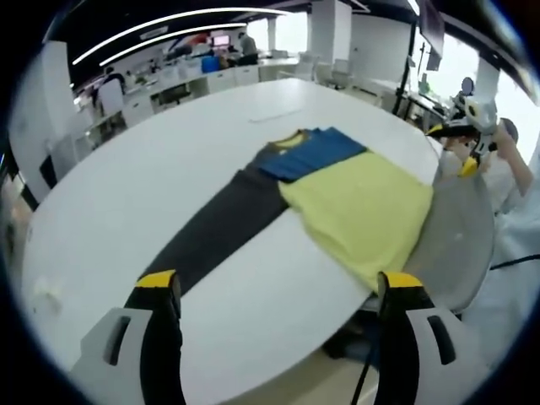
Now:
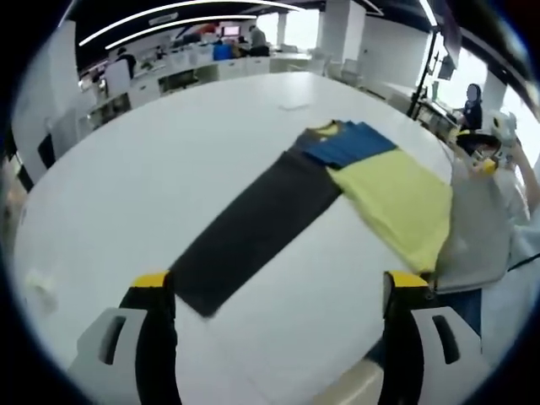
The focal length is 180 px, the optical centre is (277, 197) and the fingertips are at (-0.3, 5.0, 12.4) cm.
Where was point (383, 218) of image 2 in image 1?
[330, 230]
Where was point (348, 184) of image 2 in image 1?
[295, 198]
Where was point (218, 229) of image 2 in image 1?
[179, 242]
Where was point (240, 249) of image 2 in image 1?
[193, 258]
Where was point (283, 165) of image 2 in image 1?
[236, 184]
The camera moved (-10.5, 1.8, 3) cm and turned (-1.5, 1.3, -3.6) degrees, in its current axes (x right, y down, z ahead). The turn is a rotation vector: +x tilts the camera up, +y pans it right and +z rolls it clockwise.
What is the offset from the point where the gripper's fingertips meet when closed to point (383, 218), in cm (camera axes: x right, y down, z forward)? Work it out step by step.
Match in image 1: (330, 230)
Lens distortion: too large to triangulate
Depth ≈ 27.7 cm
Right of the camera ≈ 18.9 cm
Down from the camera ≈ 3.6 cm
Offset = (right, down, depth) - fingertips = (18.9, 3.6, 27.7) - (-0.3, 5.0, 12.4) = (19.2, -1.4, 15.3) cm
Would the fingertips close on that exact spot? no
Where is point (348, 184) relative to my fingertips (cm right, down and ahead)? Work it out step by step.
Match in image 1: (295, 198)
Lens distortion: too large to triangulate
Depth ≈ 32.2 cm
Right of the camera ≈ 13.6 cm
Down from the camera ≈ -2.6 cm
Offset = (right, down, depth) - fingertips = (13.6, -2.6, 32.2) - (-0.3, 5.0, 12.4) = (13.9, -7.6, 19.8) cm
Would the fingertips close on that exact spot? no
